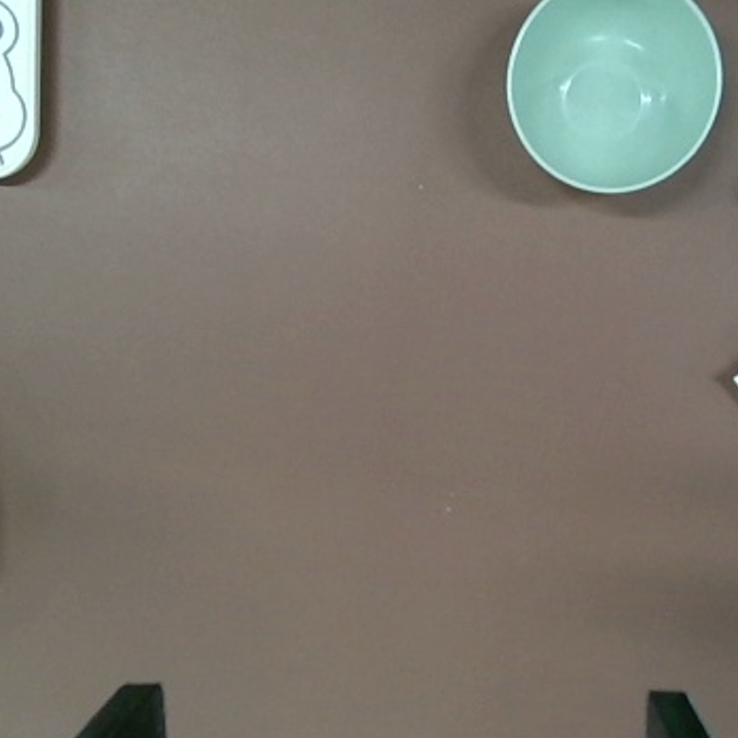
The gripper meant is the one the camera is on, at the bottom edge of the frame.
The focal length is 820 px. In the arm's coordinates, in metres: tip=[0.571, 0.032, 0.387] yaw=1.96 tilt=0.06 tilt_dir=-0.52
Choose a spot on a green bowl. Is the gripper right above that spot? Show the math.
Green bowl: at (614, 64)
Where the gripper would land: (473, 410)
Error right in the image ≈ 0.090 m
Error up in the image ≈ 0.215 m
Image right, in the arm's axes = (cos(yaw), sin(yaw)) = (cos(1.96), sin(1.96)) = (-0.379, 0.925)
Image up, in the arm's axes = (-sin(yaw), cos(yaw)) = (-0.925, -0.379)
Move = error right * image right + error up * image up = 0.090 * (-0.379, 0.925) + 0.215 * (-0.925, -0.379) = (-0.233, 0.002) m
Target = tip + move = (0.571, 0.032) + (-0.233, 0.002) = (0.338, 0.034) m
Length of the move = sqrt((-0.233)^2 + 0.002^2) = 0.233 m
Lined up (within 0.02 m)? 0.233 >= 0.02, so no
